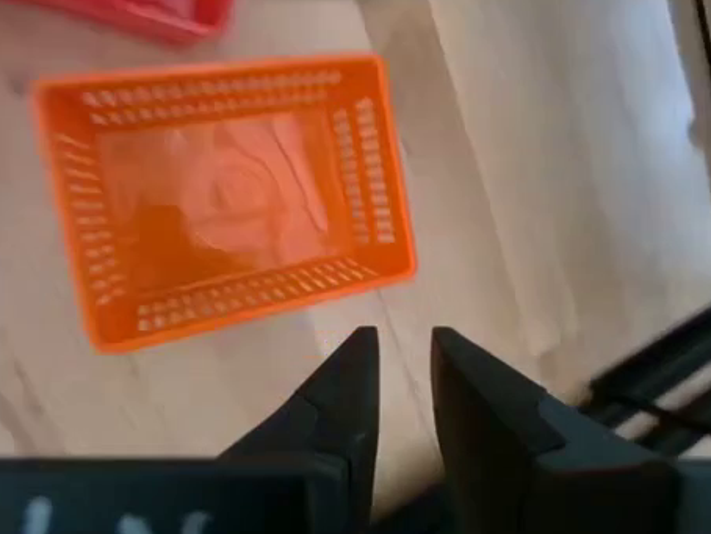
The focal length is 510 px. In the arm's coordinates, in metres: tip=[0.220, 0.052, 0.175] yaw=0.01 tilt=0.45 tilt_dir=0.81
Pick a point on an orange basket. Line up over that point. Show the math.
Orange basket: pixel (230, 193)
Going straight down, the gripper lands at: (282, 287)
Offset right in the picture ~ -0.023 m
Offset up in the picture ~ 0.052 m
Picture right, in the arm's axes = (cos(yaw), sin(yaw)) = (cos(0.01), sin(0.01)) = (1.000, 0.010)
Picture up, in the arm's axes = (-sin(yaw), cos(yaw)) = (-0.010, 1.000)
Move = offset right * picture right + offset up * picture up = -0.023 * (1.000, 0.010) + 0.052 * (-0.010, 1.000) = (-0.024, 0.052) m
New position = tip + move = (0.220, 0.052) + (-0.024, 0.052) = (0.196, 0.104) m
Length of the move = sqrt((-0.024)**2 + 0.052**2) = 0.057 m
Lined up to begin with (within 0.02 m)? 0.057 >= 0.02, so no
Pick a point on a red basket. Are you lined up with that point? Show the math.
Red basket: pixel (171, 10)
Going straight down, the gripper lands at: (282, 287)
Offset right in the picture ~ -0.055 m
Offset up in the picture ~ 0.150 m
Picture right, in the arm's axes = (cos(yaw), sin(yaw)) = (cos(0.01), sin(0.01)) = (1.000, 0.010)
Picture up, in the arm's axes = (-sin(yaw), cos(yaw)) = (-0.010, 1.000)
Move = offset right * picture right + offset up * picture up = -0.055 * (1.000, 0.010) + 0.150 * (-0.010, 1.000) = (-0.057, 0.149) m
New position = tip + move = (0.220, 0.052) + (-0.057, 0.149) = (0.163, 0.201) m
Length of the move = sqrt((-0.057)**2 + 0.149**2) = 0.160 m
Lined up (within 0.02 m)? 0.160 >= 0.02, so no
